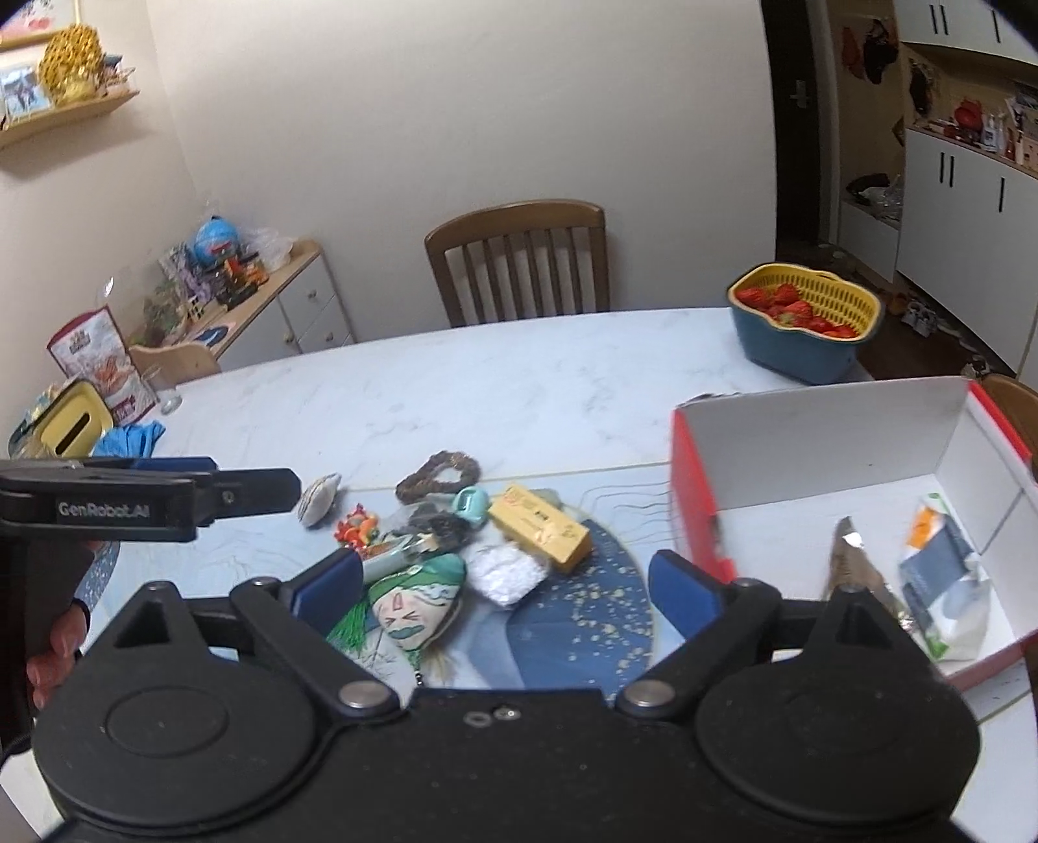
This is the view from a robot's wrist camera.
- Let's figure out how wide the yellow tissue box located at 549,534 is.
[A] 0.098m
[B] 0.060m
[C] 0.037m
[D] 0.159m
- C
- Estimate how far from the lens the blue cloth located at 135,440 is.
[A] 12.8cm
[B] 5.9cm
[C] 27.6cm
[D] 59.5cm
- D
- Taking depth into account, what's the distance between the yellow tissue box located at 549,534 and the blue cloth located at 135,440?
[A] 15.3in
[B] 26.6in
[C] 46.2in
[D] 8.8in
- B
